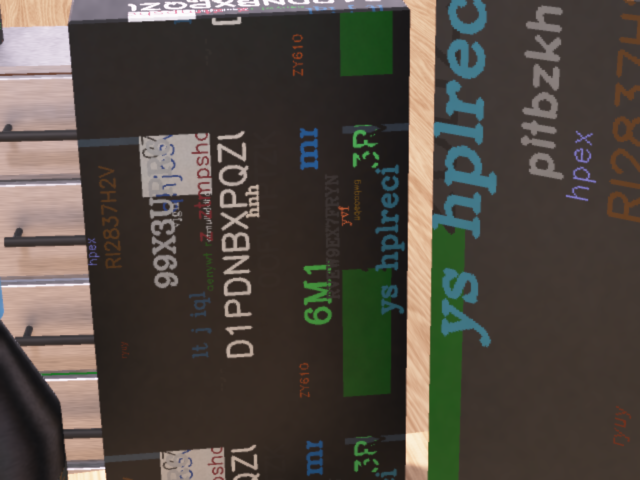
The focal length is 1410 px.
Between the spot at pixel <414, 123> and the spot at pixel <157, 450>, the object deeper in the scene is the spot at pixel <414, 123>.
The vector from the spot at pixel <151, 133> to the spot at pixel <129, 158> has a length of 10 millimetres.
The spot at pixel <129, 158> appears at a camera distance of 406 millimetres.
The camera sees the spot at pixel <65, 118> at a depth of 1443 millimetres.
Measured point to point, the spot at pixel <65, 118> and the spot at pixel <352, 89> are 1074 millimetres apart.
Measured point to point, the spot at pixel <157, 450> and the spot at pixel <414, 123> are 2724 millimetres apart.
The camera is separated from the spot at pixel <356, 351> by 438 millimetres.
